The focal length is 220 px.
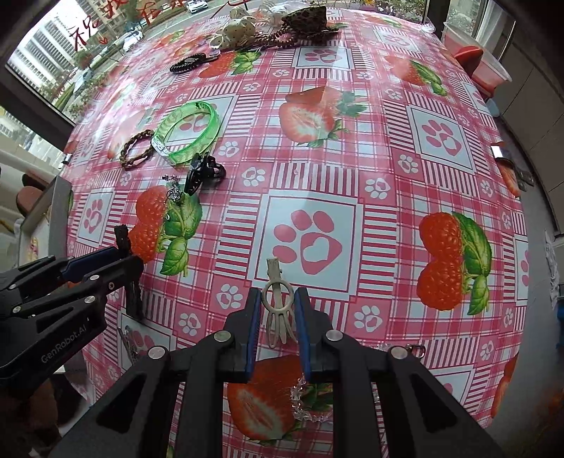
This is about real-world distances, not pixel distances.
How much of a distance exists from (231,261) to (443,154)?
21.4 cm

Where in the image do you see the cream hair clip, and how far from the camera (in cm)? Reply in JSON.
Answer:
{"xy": [276, 303], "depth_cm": 12.6}

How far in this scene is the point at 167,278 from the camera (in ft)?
0.534

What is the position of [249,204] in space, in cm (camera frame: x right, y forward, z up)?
(-2.1, 16.5, 2.8)

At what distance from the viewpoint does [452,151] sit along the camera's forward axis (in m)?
0.146

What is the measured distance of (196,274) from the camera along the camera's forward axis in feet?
0.522

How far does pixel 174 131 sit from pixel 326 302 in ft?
0.758

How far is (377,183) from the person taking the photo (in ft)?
0.497

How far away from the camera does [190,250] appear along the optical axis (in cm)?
16.4

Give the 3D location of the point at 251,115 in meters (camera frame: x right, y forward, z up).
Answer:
(-0.024, 0.189, 0.124)

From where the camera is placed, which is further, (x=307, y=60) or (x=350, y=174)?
(x=307, y=60)

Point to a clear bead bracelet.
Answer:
(302,398)

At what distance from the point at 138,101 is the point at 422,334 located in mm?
465

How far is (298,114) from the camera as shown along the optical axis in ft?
0.589

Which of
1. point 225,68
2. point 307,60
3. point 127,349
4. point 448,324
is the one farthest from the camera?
point 225,68

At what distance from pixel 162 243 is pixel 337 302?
150 mm

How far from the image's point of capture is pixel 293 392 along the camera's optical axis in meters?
0.123

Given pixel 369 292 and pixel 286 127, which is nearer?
pixel 369 292

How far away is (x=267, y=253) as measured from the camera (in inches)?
6.05
